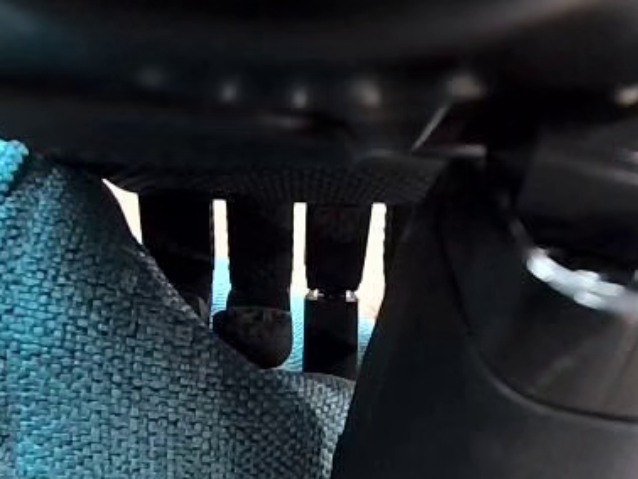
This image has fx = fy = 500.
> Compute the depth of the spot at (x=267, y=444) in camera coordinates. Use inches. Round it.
Approximately 3 in.
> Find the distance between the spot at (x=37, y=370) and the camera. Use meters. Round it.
It's 0.06 m away.
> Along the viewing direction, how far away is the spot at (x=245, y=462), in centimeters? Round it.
Roughly 7 cm from the viewpoint.
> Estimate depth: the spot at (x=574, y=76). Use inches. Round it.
Approximately 2 in.
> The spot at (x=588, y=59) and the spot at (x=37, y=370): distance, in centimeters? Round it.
About 7 cm, straight-line.
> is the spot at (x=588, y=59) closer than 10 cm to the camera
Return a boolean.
true
